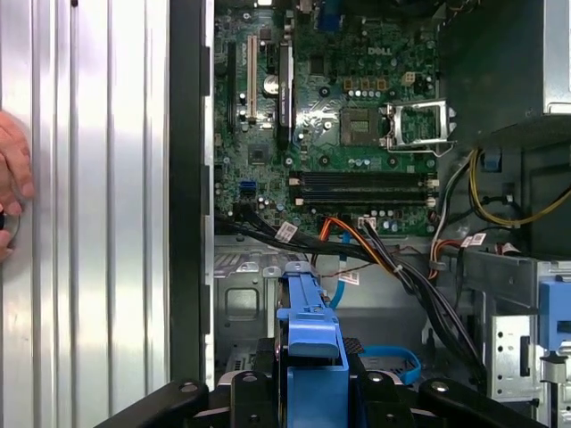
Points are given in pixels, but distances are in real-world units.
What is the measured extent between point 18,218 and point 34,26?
211 mm

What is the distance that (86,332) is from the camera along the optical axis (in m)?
0.386

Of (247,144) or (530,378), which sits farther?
(247,144)

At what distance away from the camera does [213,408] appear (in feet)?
0.348

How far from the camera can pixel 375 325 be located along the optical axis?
405 millimetres

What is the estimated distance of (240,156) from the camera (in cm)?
37.6

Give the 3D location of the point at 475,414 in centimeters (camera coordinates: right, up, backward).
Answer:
(5.3, -5.4, -9.7)

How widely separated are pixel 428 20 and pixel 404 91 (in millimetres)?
80

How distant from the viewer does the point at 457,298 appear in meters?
0.319

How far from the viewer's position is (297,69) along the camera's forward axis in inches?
15.01

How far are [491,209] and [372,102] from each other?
18.3cm

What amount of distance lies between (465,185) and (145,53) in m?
0.387

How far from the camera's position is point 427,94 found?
388mm

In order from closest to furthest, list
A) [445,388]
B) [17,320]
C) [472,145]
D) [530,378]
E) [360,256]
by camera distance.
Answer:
[445,388] → [530,378] → [360,256] → [472,145] → [17,320]

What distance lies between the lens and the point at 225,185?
37.4 cm

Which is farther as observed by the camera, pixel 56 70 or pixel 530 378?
pixel 56 70

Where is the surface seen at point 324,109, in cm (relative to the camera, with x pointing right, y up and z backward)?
(4.4, 11.8, -38.2)

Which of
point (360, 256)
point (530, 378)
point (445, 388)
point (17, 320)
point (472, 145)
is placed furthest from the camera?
point (17, 320)

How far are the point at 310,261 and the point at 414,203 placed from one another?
0.445ft

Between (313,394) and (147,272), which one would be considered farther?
(147,272)

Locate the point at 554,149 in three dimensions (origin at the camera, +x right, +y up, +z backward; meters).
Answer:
(0.275, 0.070, -0.356)

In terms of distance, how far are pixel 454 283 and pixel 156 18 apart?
426mm

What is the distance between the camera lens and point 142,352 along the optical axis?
390mm
